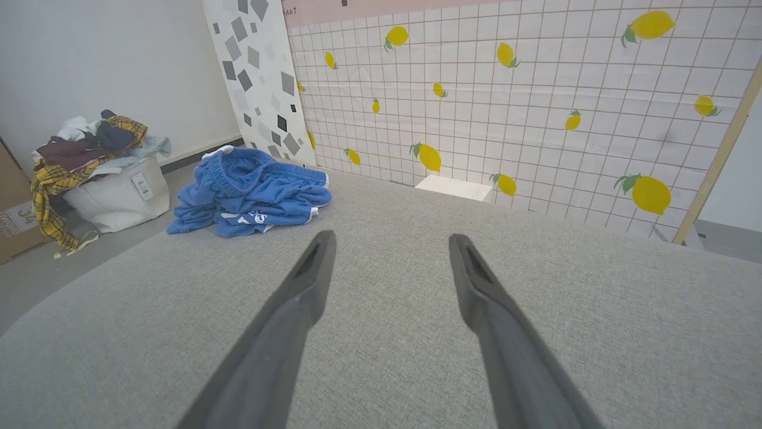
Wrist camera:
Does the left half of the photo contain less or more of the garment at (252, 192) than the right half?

more

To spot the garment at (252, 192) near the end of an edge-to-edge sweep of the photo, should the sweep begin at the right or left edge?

right

